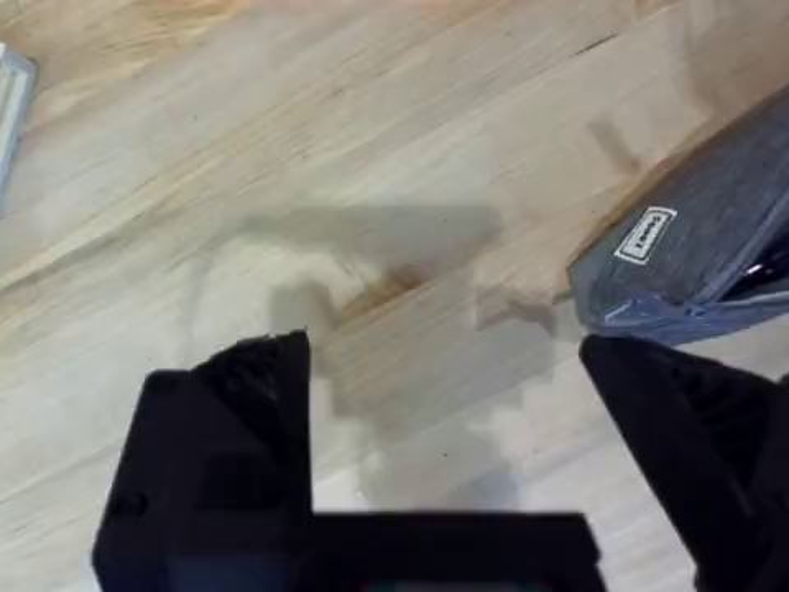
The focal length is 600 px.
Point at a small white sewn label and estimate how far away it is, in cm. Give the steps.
Location: (638, 244)
Edge pixels: (629, 260), (662, 207)
Apparent span = √((662 - 629)² + (260 - 207)²) = 62 px
Real span ≈ 3.7 cm
Distance from the camera = focal length · real span / apparent span = 600 · 3.7 / 62 = 35.8 cm
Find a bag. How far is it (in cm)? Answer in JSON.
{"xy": [719, 255], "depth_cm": 31.8}
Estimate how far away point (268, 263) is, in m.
0.423
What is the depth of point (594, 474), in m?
0.412
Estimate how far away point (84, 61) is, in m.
0.429
